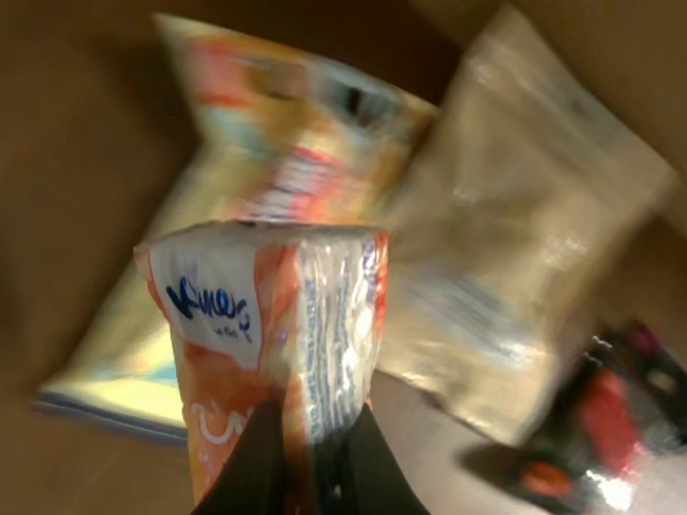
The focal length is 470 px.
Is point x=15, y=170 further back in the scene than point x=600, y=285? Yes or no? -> no
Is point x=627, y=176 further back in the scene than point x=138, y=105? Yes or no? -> yes
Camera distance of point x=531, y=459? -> 260 millimeters
